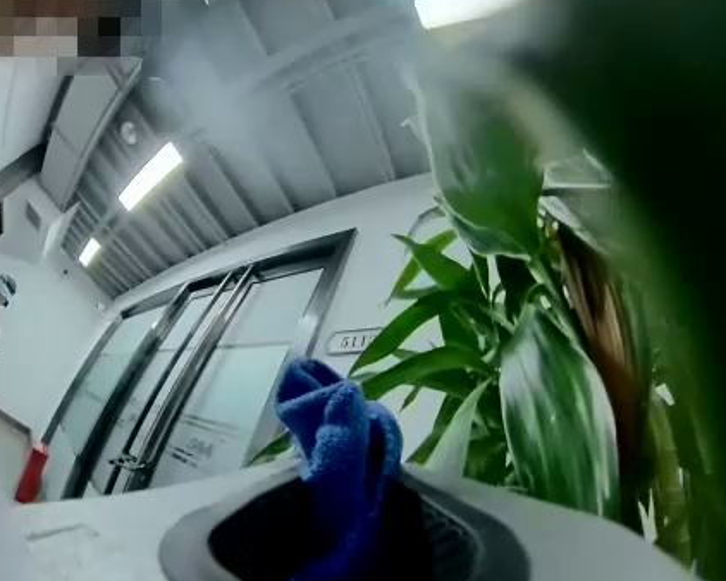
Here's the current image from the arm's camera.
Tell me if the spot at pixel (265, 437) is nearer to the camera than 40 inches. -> Yep
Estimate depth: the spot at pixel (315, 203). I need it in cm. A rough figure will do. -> Approximately 226 centimeters
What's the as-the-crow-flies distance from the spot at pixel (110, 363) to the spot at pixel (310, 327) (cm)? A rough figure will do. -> Approximately 262 centimeters
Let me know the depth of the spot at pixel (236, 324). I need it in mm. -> Approximately 1427 millimeters
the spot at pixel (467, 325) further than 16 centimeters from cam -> Yep
